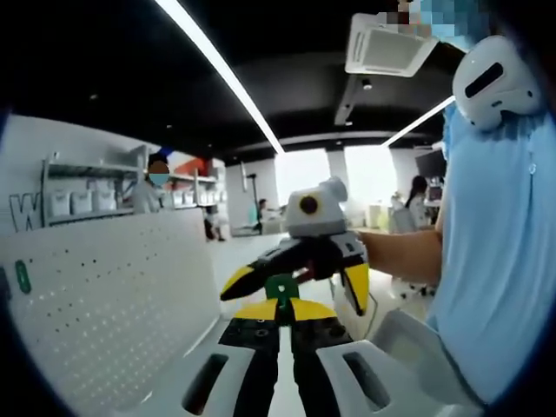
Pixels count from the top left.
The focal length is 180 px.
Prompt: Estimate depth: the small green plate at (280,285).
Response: Somewhere near 0.12m.

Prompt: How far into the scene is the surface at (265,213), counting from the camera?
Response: Somewhere near 4.21m.

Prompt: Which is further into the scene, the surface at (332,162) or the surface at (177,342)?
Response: Looks like the surface at (332,162).

